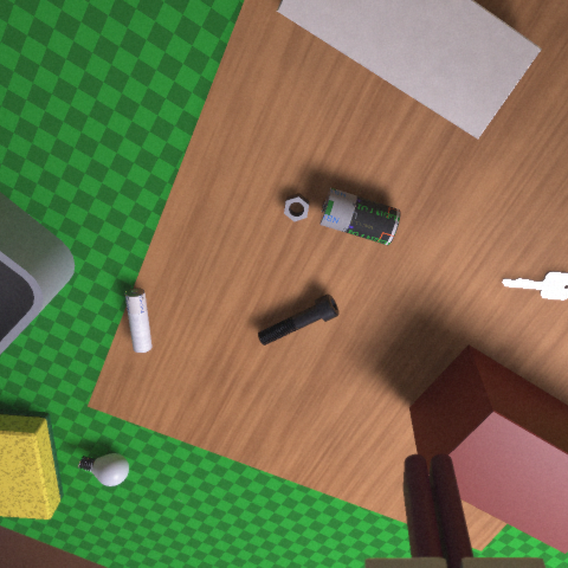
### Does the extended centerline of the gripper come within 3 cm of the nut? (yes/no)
No.

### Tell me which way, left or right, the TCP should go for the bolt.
Left.

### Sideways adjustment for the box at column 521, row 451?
Right: 10.7 cm.

